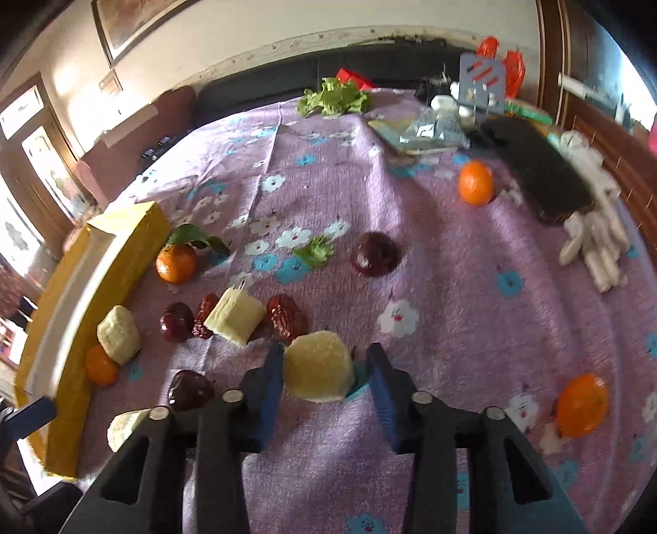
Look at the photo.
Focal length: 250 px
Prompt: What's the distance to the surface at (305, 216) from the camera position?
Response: 0.21 m

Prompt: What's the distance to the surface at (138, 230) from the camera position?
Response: 0.20 m

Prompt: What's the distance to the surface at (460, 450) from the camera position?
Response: 0.09 m

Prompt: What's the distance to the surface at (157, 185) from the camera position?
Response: 0.36 m

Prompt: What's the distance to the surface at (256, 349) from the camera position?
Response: 0.14 m

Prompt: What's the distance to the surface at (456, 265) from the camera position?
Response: 0.15 m

